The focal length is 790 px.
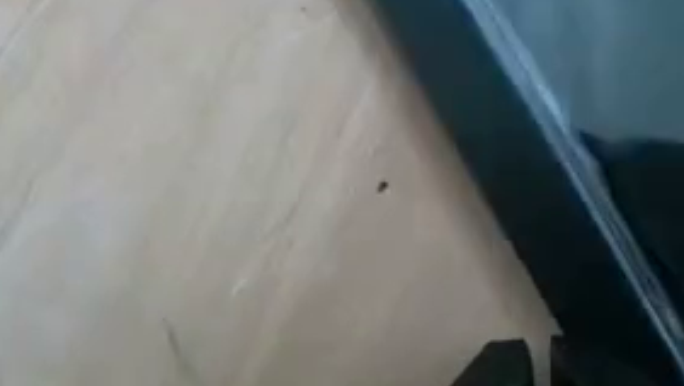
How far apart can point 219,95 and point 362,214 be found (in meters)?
0.03

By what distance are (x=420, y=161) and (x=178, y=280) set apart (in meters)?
0.04

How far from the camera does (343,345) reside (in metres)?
0.10

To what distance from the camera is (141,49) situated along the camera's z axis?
0.11 m

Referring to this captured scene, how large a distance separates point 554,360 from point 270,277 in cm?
3.9

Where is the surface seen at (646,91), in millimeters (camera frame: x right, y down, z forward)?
(49, -16, 120)

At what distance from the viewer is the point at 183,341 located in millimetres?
103

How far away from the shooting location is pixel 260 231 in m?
0.11

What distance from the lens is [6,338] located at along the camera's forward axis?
101 mm

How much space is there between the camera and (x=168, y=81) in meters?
0.11

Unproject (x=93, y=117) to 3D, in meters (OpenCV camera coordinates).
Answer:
(-0.032, -0.010, 0.108)

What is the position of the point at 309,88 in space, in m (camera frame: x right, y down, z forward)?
(-0.004, -0.015, 0.115)

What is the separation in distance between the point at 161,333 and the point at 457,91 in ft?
0.18

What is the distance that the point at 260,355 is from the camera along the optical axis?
0.339 ft

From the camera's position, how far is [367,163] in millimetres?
114

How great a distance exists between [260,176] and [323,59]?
2.0 centimetres

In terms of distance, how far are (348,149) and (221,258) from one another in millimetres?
24

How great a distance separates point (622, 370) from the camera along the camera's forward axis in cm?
8.8
